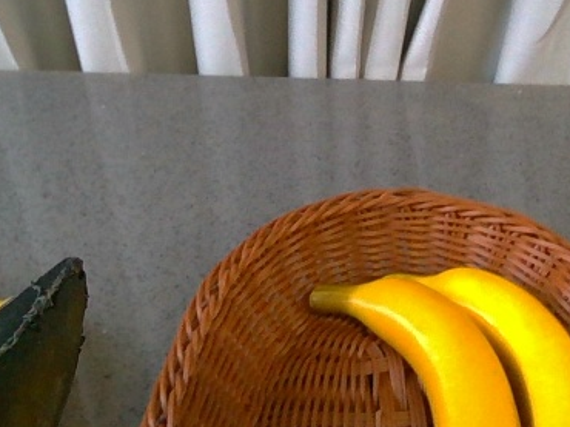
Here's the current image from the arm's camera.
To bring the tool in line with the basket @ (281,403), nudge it left.
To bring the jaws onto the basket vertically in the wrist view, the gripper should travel 0.215 m down.
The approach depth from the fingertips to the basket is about 0.137 m.
